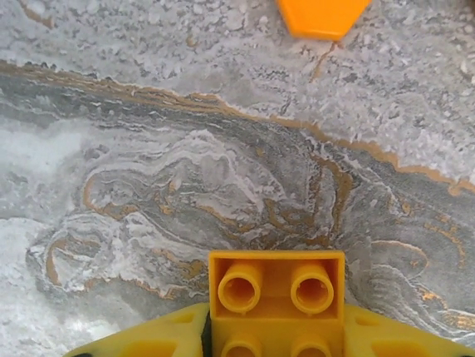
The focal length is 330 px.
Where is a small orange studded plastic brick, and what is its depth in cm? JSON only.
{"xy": [277, 299], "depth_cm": 8.2}
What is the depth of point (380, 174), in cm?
9.0
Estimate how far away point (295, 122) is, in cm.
9.0
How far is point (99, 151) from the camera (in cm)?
9.5
